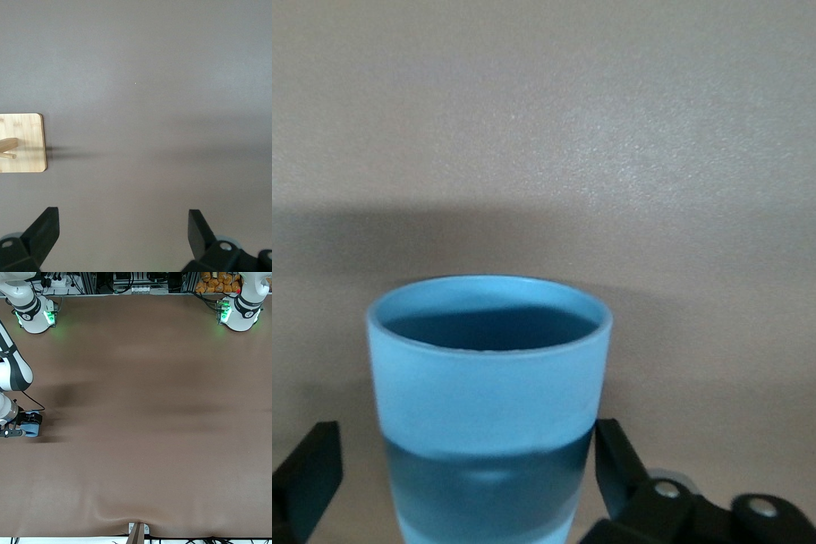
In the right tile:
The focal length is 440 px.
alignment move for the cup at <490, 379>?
Right: 0.8cm, up: 3.6cm
